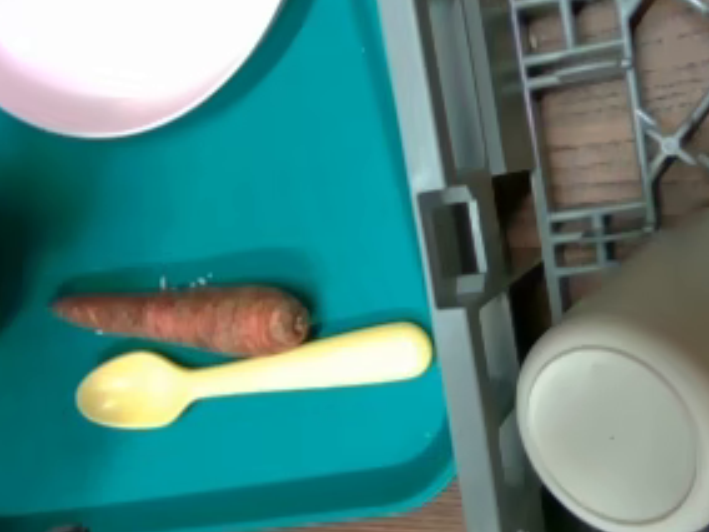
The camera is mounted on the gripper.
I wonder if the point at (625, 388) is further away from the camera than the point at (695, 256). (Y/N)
N
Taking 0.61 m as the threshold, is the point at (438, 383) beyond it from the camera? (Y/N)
N
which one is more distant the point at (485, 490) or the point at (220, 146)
the point at (220, 146)
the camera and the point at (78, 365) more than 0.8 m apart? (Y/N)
N
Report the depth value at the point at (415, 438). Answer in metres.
0.319 m
